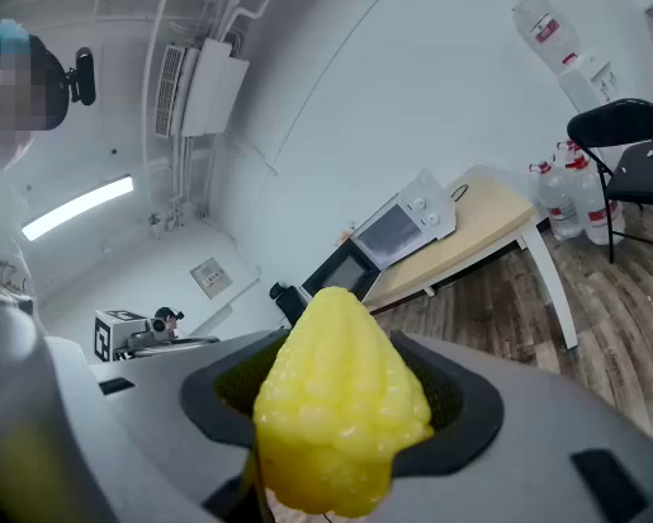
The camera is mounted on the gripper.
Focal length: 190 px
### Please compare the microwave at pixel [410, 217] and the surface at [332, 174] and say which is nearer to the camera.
The microwave at pixel [410, 217].

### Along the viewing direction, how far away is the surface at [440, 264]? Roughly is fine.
55cm.

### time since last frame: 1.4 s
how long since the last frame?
1.4 s

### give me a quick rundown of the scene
A gripper is holding a shiny, bumpy yellow object close to the camera, in a white-walled room that appears tilted. Behind it are a wooden-topped table with white legs and microwave-like appliances, plus large clear water bottles and a black chair on a wood-look floor. A bright strip light and a white wall-mounted unit are up on the left.

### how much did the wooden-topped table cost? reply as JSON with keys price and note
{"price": null, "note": "can't tell the table's price from a photo"}

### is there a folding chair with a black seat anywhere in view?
Yes, there's a black chair at the right edge of the photo.

